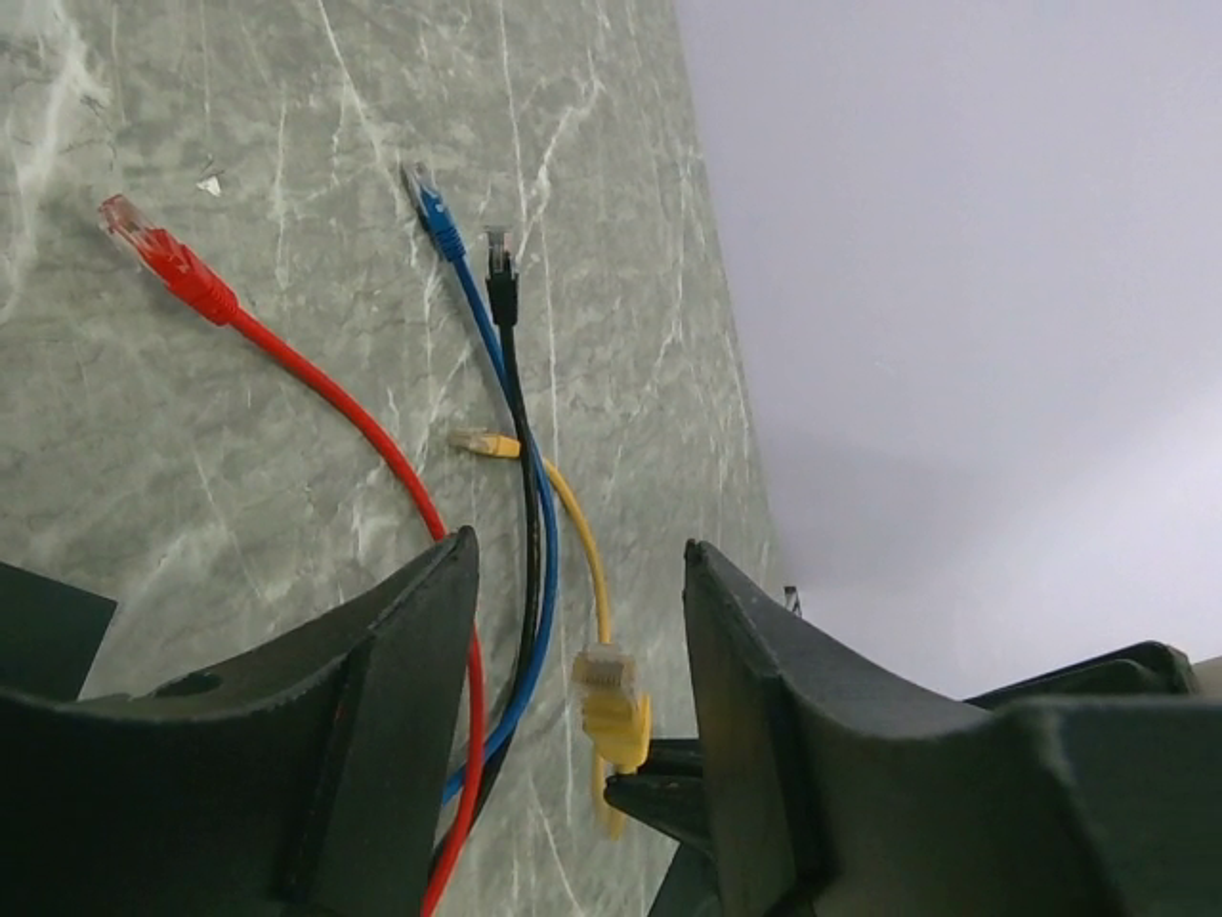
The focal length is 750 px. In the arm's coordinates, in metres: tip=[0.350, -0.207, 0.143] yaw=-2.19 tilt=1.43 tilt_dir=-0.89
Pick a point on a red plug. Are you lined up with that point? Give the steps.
Red plug: at (188, 277)
Spot straight below the gripper: (168, 604)
Gap right in the image ≈ -0.032 m (measured parallel to the ground, though from here the point appears right of the landing spot)
Gap up in the image ≈ 0.080 m
Image right, in the arm's axes = (cos(yaw), sin(yaw)) = (cos(-2.19), sin(-2.19)) = (-0.580, -0.814)
Image up, in the arm's axes = (-sin(yaw), cos(yaw)) = (0.814, -0.580)
Move = gap right · image right + gap up · image up = -0.032 · (-0.580, -0.814) + 0.080 · (0.814, -0.580) = (0.084, -0.020) m
Goal = tip + move = (0.350, -0.207) + (0.084, -0.020) = (0.434, -0.227) m
Distance to move = √(0.084² + (-0.020)²) = 0.086 m
Lined up (within 0.02 m)? 0.086 ≥ 0.02, so no
